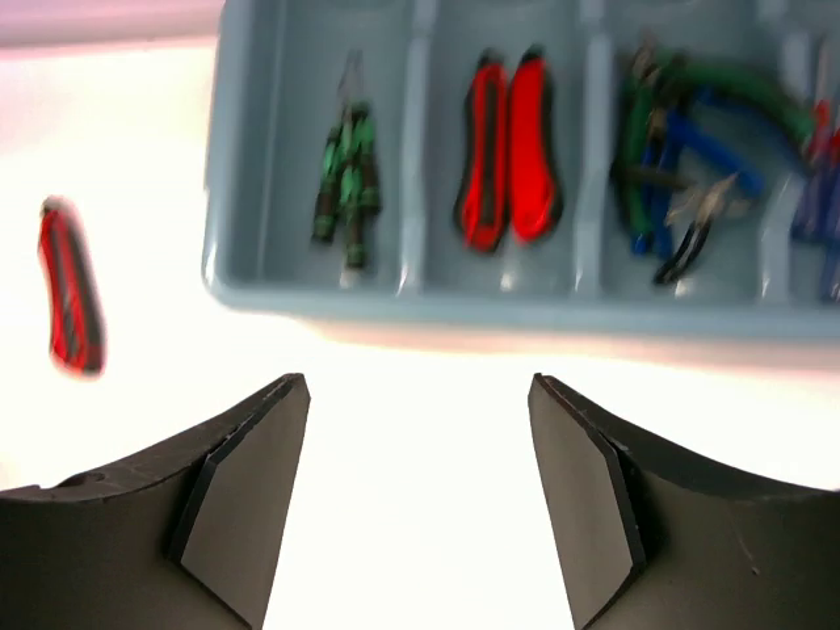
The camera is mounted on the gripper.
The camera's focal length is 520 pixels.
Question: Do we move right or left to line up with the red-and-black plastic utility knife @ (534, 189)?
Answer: right

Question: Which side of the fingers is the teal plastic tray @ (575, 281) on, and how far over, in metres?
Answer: right 0.106

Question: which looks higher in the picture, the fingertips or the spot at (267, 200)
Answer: the spot at (267, 200)

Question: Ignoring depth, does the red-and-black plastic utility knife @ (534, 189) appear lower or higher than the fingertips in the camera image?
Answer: higher

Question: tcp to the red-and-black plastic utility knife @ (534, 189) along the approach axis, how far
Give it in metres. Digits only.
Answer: 0.228

